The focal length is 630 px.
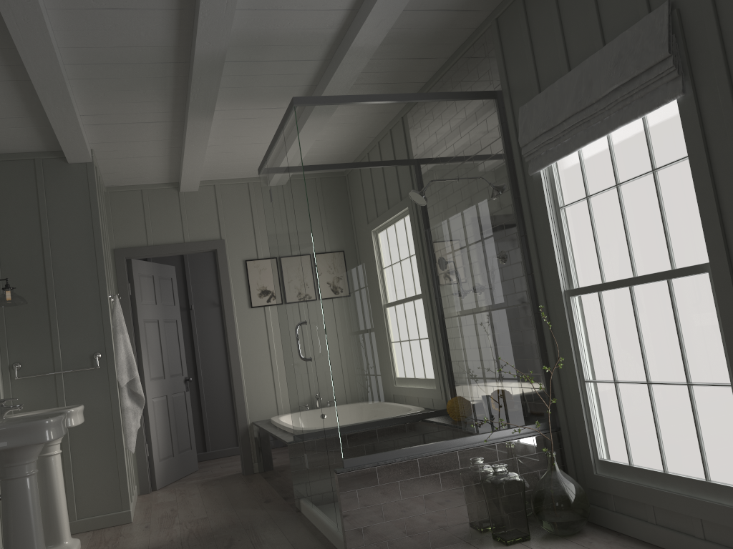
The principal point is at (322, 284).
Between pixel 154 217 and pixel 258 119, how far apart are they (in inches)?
68.6

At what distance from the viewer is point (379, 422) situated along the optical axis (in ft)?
10.4

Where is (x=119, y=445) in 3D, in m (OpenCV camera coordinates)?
(-1.47, 1.17, 4.59)

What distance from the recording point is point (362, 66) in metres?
3.79

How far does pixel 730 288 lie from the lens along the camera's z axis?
2.27 meters

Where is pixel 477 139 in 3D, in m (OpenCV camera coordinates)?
(0.87, -0.81, 3.53)

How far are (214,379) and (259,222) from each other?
2.03 m

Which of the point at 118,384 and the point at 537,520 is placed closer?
the point at 537,520

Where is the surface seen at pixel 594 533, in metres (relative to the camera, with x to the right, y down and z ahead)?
(1.30, 1.20, 3.03)

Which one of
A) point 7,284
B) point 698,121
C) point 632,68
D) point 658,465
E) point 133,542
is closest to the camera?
point 698,121

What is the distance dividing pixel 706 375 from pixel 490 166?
1580mm

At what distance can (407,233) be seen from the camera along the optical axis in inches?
132

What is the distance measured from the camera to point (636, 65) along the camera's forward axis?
251cm

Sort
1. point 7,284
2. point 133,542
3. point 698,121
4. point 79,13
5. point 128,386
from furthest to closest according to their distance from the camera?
point 128,386, point 7,284, point 133,542, point 79,13, point 698,121

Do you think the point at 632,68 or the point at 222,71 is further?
the point at 222,71

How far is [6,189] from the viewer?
464 cm

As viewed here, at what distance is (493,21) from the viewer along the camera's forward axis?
11.6 feet

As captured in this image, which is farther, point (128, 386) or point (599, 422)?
point (128, 386)

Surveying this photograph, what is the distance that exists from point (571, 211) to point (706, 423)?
1171mm

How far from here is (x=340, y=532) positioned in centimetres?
332

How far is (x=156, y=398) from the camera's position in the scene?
19.2 feet

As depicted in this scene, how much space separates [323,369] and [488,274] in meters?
1.03

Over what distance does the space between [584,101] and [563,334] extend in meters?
1.15
